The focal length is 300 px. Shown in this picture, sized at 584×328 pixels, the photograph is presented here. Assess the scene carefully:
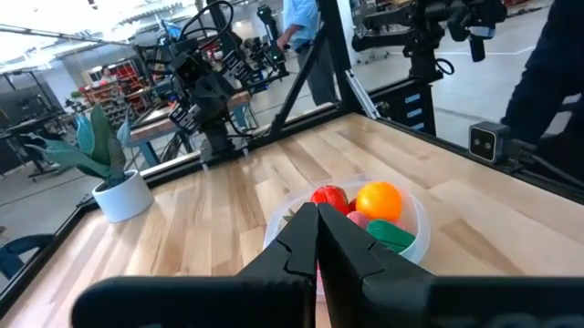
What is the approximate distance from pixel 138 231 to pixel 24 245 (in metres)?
0.23

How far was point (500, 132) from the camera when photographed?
1.229 ft

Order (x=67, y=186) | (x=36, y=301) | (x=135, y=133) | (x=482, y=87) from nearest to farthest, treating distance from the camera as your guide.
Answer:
(x=36, y=301) < (x=135, y=133) < (x=482, y=87) < (x=67, y=186)

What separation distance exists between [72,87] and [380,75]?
14.230 ft

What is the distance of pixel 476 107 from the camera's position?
8.167ft

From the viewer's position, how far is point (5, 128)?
4.00 m

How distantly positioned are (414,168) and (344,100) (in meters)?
0.37

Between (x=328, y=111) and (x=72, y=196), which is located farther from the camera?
(x=72, y=196)

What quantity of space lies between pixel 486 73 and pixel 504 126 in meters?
3.46

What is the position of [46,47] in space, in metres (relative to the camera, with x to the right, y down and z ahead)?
(-3.433, -1.643, 4.043)

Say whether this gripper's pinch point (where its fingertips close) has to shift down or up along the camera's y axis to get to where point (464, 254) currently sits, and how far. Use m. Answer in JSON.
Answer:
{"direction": "down", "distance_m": 0.069}

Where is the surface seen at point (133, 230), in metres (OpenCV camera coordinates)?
(-0.300, 0.121, 0.549)

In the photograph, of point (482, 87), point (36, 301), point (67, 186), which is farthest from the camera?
point (67, 186)

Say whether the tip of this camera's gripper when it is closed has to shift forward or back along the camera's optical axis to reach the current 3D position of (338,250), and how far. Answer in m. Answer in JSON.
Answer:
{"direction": "back", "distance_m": 0.036}

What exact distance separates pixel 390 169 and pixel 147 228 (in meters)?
0.45

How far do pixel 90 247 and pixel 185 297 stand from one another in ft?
2.08

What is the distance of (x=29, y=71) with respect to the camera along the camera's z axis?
4007 mm

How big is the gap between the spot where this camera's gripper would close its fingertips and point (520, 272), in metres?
0.25

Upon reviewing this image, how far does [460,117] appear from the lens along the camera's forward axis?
2428mm

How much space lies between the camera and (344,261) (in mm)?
70

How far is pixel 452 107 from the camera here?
266.8 centimetres

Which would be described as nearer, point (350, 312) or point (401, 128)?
point (350, 312)

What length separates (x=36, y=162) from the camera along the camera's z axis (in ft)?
14.99

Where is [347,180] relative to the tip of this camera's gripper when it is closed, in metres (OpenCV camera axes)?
(0.076, 0.005, 0.374)

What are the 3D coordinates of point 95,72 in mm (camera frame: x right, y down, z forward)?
(-2932, -1388, 4312)

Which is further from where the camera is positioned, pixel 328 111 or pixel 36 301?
pixel 328 111

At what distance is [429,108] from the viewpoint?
32.82 inches
